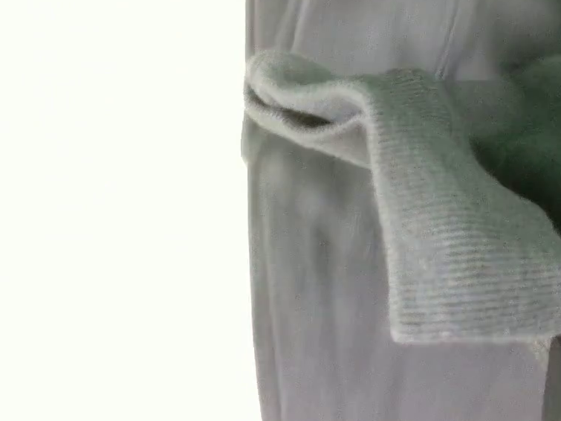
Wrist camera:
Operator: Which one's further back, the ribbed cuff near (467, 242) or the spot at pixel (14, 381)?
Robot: My answer is the spot at pixel (14, 381).
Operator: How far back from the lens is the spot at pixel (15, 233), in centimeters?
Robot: The depth is 23.8 centimeters.
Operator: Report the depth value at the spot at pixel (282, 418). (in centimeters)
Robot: It's about 25.4 centimeters away.
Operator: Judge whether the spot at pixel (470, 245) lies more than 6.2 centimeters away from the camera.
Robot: yes
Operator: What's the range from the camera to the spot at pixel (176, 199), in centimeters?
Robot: Roughly 23.4 centimeters.
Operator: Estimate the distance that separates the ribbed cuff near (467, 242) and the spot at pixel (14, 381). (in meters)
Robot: Best guess: 0.201 meters.
